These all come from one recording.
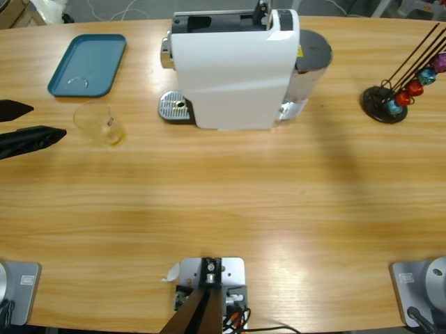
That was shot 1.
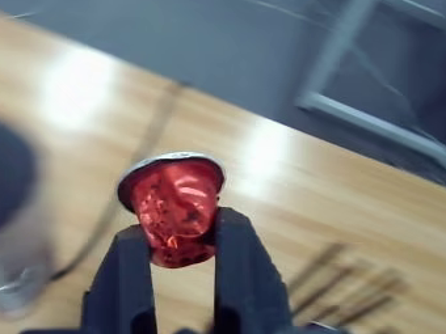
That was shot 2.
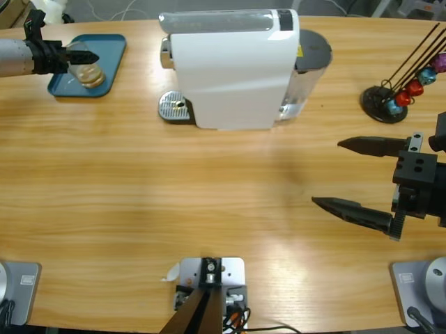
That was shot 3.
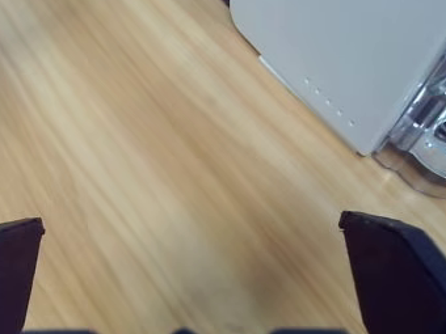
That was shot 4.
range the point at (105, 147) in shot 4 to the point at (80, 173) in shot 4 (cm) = 3.0
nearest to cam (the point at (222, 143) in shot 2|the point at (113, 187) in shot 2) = point at (113, 187) in shot 2
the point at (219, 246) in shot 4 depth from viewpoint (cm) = 27.4
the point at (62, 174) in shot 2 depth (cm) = 45.1
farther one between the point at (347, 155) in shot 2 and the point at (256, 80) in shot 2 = point at (256, 80) in shot 2
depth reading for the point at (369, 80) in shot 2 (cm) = 223.8
